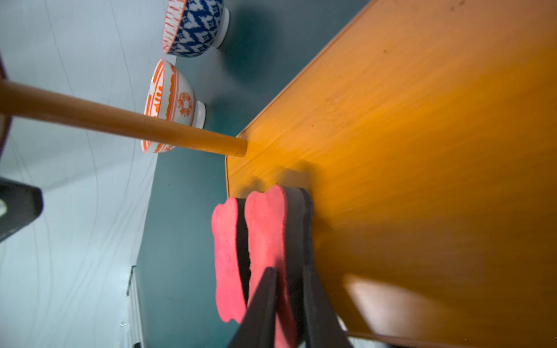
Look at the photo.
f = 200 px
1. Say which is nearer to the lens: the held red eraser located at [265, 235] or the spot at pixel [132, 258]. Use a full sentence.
Comparing the held red eraser located at [265, 235] with the spot at pixel [132, 258], the nearer to the camera is the held red eraser located at [265, 235].
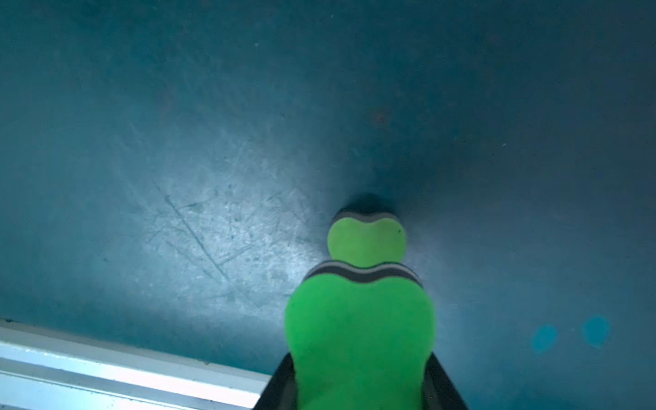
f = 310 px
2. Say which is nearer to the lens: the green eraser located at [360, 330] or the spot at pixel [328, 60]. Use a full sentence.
Comparing the green eraser located at [360, 330] with the spot at pixel [328, 60], the nearer to the camera is the green eraser located at [360, 330].
